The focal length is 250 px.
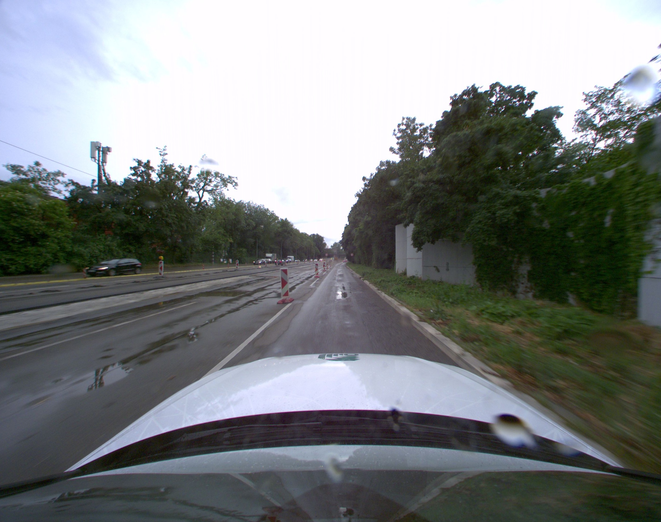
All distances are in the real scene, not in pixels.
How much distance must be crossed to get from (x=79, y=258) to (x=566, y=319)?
3226cm

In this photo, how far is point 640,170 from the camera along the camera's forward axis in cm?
501

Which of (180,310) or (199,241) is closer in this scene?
(180,310)

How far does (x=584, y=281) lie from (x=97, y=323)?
14.0 metres

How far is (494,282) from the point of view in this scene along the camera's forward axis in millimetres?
10025

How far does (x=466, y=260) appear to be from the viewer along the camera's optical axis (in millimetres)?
13434

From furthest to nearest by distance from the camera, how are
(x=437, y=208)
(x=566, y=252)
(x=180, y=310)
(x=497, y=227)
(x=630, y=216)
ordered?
(x=437, y=208) → (x=497, y=227) → (x=566, y=252) → (x=180, y=310) → (x=630, y=216)

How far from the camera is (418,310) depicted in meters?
6.91

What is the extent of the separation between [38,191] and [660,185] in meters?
36.3

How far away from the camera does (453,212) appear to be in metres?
10.2

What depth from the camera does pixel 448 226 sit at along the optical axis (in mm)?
10567

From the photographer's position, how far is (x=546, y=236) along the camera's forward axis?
9039mm

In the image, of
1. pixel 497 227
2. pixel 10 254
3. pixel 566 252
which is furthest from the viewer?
pixel 10 254

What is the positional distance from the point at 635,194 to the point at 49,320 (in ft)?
46.2

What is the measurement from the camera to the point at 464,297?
25.8 feet

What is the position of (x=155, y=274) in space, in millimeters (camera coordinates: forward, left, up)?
(21789, 15779, -1327)

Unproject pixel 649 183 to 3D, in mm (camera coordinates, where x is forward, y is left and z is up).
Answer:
(4740, -6018, 1430)

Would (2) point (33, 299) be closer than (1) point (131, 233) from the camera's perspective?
Yes

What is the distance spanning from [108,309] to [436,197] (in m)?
12.3

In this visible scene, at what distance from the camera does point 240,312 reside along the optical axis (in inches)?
288

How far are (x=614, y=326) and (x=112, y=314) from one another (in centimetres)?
1221

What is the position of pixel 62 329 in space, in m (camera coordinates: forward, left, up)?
(5.57, 6.13, -1.56)

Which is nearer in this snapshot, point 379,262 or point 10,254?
point 10,254
